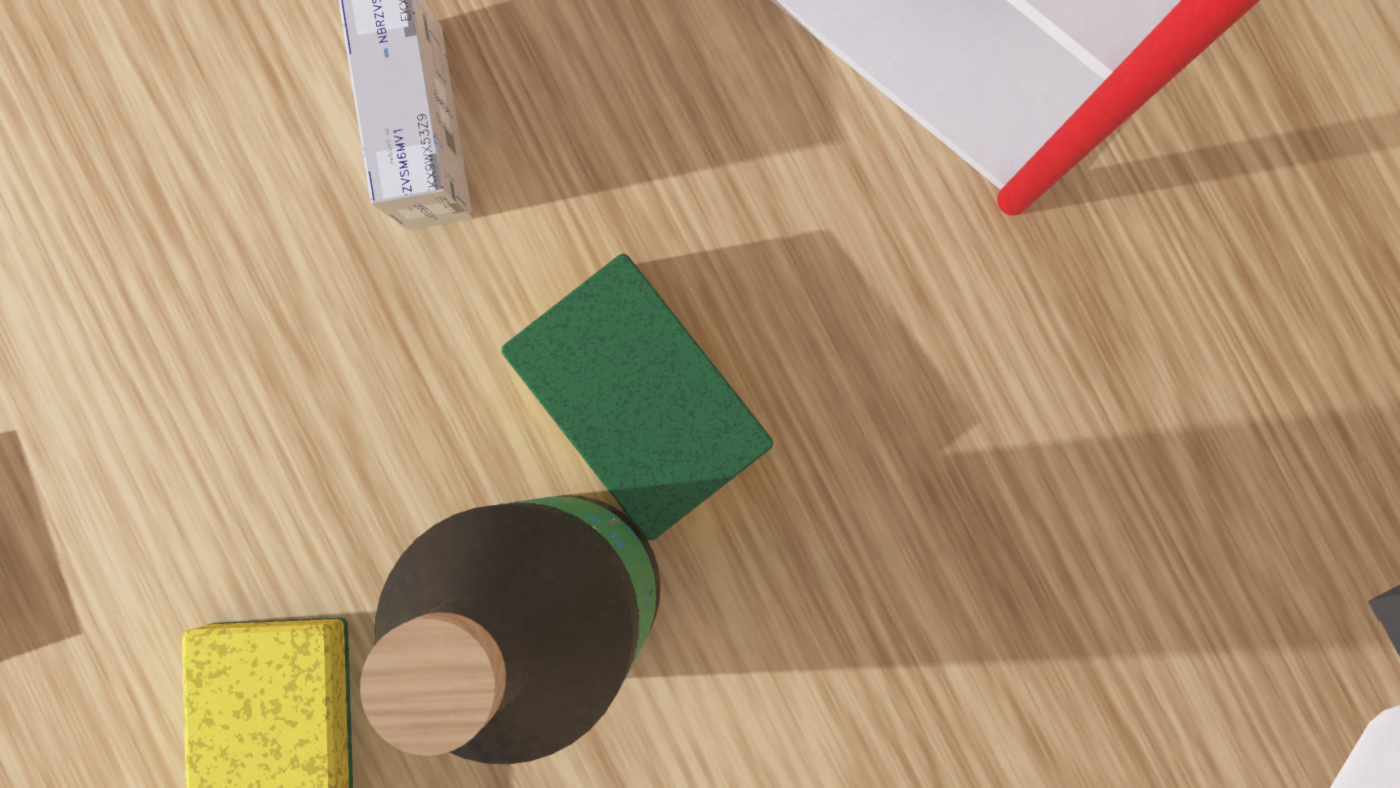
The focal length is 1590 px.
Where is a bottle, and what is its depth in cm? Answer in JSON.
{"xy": [509, 629], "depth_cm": 39.4}
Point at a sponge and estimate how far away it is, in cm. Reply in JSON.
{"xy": [637, 397], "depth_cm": 62.1}
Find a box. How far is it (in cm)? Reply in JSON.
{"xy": [405, 111], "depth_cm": 59.7}
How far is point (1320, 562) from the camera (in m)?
0.65
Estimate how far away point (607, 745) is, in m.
0.65
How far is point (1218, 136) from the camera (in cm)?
65.7
